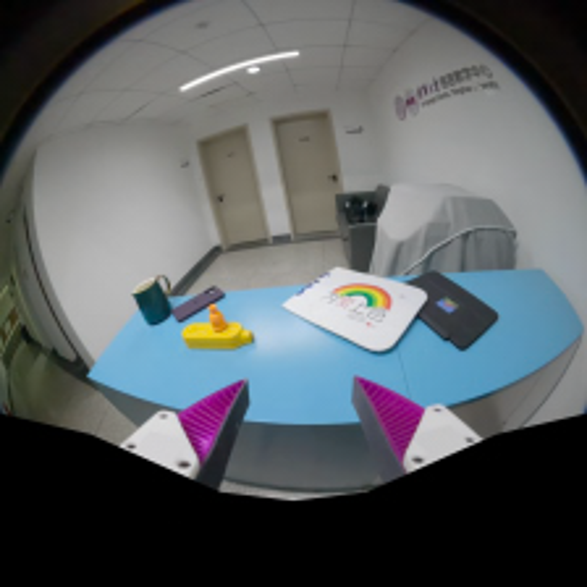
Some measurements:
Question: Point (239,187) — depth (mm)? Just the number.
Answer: 3403

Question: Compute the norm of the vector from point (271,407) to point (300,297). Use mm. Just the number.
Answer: 303

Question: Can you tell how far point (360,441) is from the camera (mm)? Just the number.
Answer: 326

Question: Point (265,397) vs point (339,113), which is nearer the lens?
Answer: point (265,397)

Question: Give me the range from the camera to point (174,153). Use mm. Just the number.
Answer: 2544

